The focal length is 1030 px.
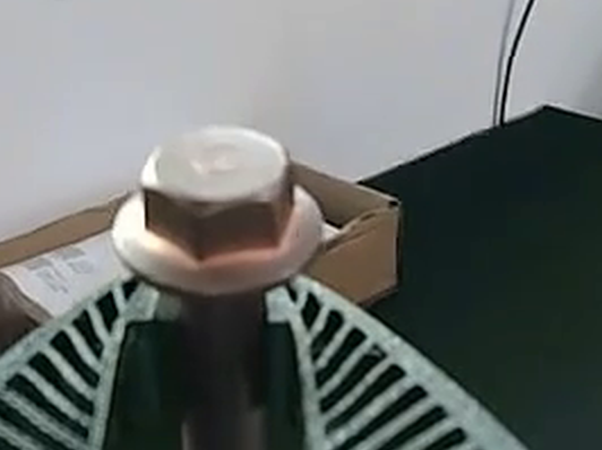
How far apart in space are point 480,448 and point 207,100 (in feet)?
1.928

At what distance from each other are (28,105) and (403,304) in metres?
0.250

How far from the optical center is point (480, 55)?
871mm

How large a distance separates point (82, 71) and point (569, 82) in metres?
0.532

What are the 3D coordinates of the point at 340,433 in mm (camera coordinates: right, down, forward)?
(4, 20, 103)

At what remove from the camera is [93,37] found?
1.958 feet

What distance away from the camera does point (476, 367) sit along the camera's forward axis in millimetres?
555

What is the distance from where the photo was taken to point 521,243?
28.41 inches

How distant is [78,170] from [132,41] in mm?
85

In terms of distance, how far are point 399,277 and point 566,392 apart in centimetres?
15.4

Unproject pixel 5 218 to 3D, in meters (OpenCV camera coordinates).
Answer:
(-0.171, -0.004, 0.597)

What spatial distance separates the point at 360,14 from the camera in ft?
2.459

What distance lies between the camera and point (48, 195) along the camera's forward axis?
61.1 cm

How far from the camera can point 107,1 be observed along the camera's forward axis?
1.953ft

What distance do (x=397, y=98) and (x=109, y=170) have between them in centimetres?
26.7

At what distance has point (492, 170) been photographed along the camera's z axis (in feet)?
2.842

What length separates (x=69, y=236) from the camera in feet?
2.043

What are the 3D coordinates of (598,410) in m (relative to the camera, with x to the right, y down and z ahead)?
(0.148, 0.092, 0.520)
